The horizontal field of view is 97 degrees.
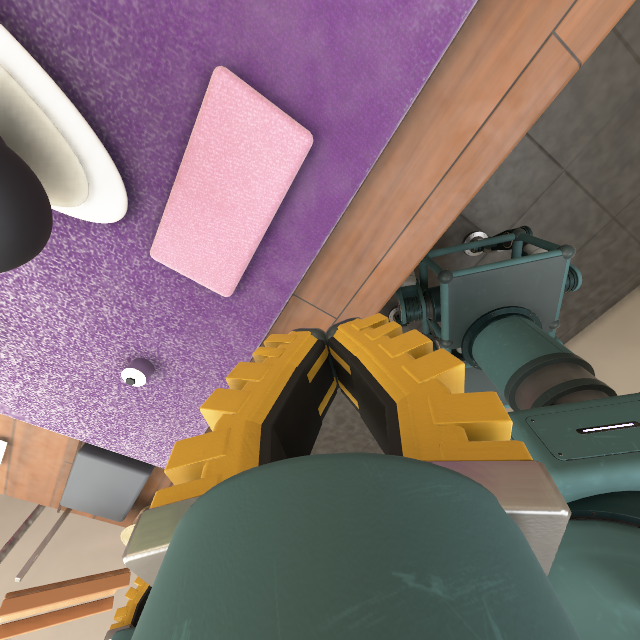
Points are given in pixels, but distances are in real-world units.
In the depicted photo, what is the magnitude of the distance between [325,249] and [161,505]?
13.68 inches

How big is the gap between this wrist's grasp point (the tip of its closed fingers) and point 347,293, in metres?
0.300

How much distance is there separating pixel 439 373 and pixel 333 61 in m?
0.327

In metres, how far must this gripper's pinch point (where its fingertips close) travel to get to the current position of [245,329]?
0.321

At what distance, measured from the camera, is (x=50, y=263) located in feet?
1.208

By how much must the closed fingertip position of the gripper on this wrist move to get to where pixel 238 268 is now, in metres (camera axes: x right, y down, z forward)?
(-0.108, -0.084, 0.235)

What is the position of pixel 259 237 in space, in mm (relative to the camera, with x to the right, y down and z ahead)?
(-72, -99, 336)

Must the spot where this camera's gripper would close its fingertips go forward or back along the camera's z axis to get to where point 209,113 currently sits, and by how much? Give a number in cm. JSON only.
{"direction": "forward", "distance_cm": 15.9}

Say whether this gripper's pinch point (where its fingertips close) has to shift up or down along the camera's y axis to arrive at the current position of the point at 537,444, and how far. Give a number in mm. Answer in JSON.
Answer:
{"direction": "down", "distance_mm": 130}

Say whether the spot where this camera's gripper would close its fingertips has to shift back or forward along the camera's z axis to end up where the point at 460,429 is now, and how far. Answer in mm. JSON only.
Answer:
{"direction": "back", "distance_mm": 55}

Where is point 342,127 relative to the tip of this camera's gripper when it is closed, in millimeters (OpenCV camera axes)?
(18, -222, 179)

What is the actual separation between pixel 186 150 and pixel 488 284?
655 mm

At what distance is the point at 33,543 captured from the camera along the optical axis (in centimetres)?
123.8

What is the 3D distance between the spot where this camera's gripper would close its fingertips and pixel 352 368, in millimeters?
24

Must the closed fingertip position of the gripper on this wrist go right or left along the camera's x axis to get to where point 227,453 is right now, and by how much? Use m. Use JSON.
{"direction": "left", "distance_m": 0.028}

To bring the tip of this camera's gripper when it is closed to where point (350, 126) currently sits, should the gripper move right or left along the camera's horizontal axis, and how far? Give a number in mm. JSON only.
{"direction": "right", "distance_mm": 27}

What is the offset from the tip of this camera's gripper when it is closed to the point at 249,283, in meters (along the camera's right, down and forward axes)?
(-0.101, -0.069, 0.264)

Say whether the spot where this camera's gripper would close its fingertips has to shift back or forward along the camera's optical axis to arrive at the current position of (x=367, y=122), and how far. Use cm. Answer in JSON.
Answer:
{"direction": "forward", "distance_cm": 17.6}

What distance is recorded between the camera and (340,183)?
1.053ft

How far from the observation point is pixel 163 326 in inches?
16.30
